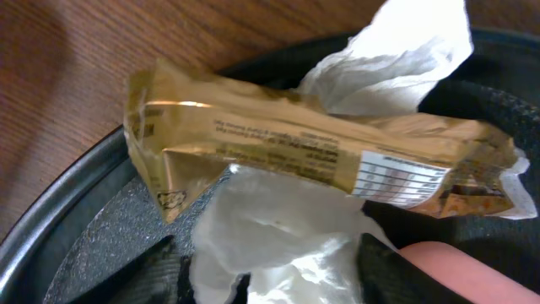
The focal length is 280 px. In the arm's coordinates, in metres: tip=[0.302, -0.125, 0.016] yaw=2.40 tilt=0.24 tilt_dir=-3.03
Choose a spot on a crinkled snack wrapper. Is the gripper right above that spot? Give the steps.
Crinkled snack wrapper: pixel (430, 164)
Going straight down, the gripper lands at: (267, 249)
Error right in the image ~ 0.035 m
Error up in the image ~ 0.039 m
Image right, in the arm's axes = (cos(yaw), sin(yaw)) = (cos(2.40), sin(2.40)) = (-0.737, 0.675)
Image up, in the arm's axes = (-sin(yaw), cos(yaw)) = (-0.675, -0.737)
Move = error right * image right + error up * image up = 0.035 * (-0.737, 0.675) + 0.039 * (-0.675, -0.737) = (-0.052, -0.005) m
New position = tip + move = (0.302, -0.125) + (-0.052, -0.005) = (0.250, -0.130) m
Length of the move = sqrt((-0.052)**2 + (-0.005)**2) = 0.052 m
Lined up (within 0.02 m)? 0.052 >= 0.02, so no
